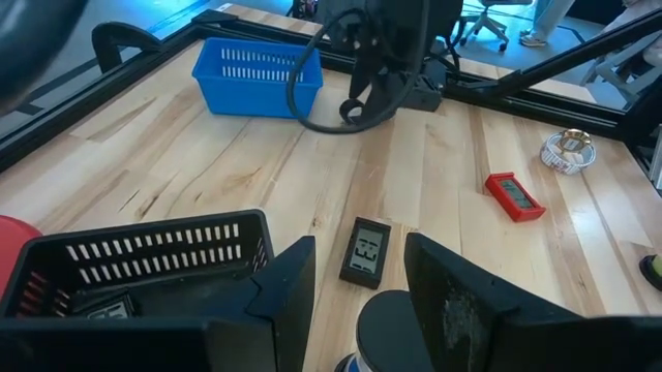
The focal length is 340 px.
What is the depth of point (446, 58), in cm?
55.0
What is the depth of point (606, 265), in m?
0.343
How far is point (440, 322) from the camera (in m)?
0.080
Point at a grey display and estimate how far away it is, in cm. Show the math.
Position in the image: (368, 238)
Edges: (354, 247), (379, 254)
Size in the image = √((379 - 354)² + (254 - 247)²) = 26 px
Physical size ≈ 2.3 cm
Depth = focal length · physical size / size in the image = 340 · 2.3 / 26 = 30.1 cm
